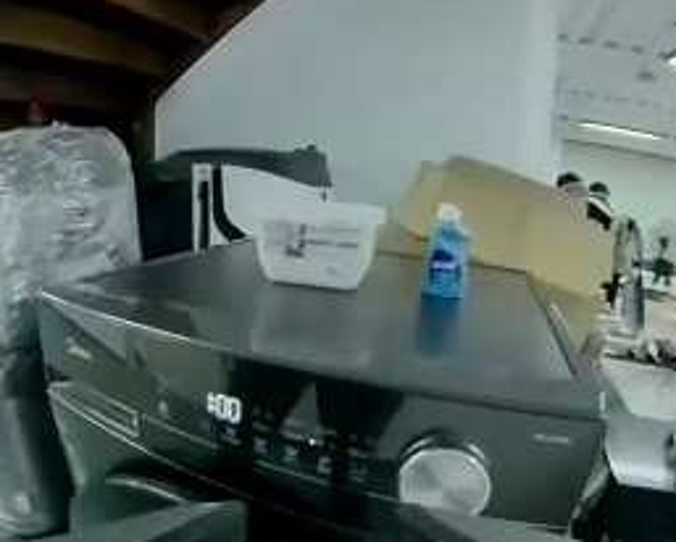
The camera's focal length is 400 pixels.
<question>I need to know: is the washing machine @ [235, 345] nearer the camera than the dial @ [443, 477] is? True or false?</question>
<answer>False</answer>
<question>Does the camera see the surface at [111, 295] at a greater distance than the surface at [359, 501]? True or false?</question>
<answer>True</answer>
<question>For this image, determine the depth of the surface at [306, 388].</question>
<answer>~27.6 cm</answer>
